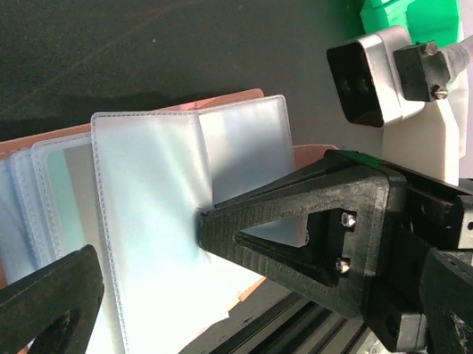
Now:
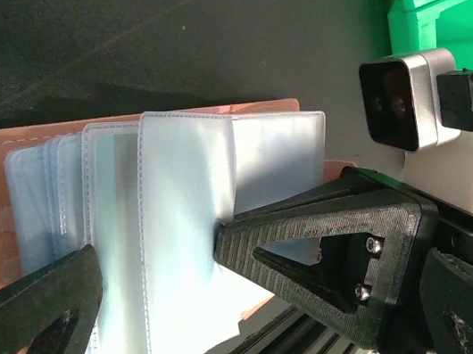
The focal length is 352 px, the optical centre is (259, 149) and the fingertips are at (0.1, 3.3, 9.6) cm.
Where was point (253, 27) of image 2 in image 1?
[222, 34]
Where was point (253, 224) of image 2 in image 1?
[231, 210]
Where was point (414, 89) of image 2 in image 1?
[372, 67]
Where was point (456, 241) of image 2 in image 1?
[426, 208]
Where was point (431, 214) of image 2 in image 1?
[400, 185]
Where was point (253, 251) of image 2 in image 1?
[235, 236]
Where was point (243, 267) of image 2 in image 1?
[226, 251]
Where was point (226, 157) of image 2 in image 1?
[196, 149]
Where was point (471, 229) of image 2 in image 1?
[439, 195]
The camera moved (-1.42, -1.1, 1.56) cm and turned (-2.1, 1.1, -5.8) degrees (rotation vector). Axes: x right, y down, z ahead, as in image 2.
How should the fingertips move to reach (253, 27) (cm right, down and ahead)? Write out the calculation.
In image 1: (222, 34)
Lens distortion: small
With the camera's turn undone = (222, 34) rotated by (2.1, -1.1, 5.8) degrees = (227, 16)
Shift in x = 227 - 253 = -26 px
Pixels from centre = 227 - 259 = -32 px
Depth = (focal length * move right - pixels from centre * move ahead) / shift = (352 * (-1.42) - (-32) * 1.56) / (-26) = (-499.84 - (-49.92)) / (-26) = -449.92 / (-26) = 17.3 cm
Right of the camera = (x - centre x) * depth / focal length = (253 - 259) * 17.3 / 352 = -0.3 cm
Down from the camera = (y - centre y) * depth / focal length = (27 - 149) * 17.3 / 352 = -6.0 cm
Offset = (right, down, depth) - fingertips = (-0.3, -6.0, 17.3) - (0.1, 3.3, 9.6) = (-0.4, -9.3, 7.7) cm
If I closed now, would that point be between the fingertips? no
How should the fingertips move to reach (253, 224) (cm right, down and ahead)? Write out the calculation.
In image 1: (231, 210)
Lens distortion: small
With the camera's turn undone = (231, 210) rotated by (2.1, -1.1, 5.8) degrees = (219, 193)
Shift in x = 219 - 253 = -34 px
Pixels from centre = 219 - 259 = -40 px
Depth = (focal length * move right - pixels from centre * move ahead) / shift = (352 * (-1.42) - (-40) * 1.56) / (-34) = (-499.84 - (-62.4)) / (-34) = -437.44 / (-34) = 12.9 cm
Right of the camera = (x - centre x) * depth / focal length = (253 - 259) * 12.9 / 352 = -0.2 cm
Down from the camera = (y - centre y) * depth / focal length = (224 - 149) * 12.9 / 352 = 2.7 cm
Offset = (right, down, depth) - fingertips = (-0.2, 2.7, 12.9) - (0.1, 3.3, 9.6) = (-0.3, -0.6, 3.3) cm
If I closed now, would that point be between the fingertips? no
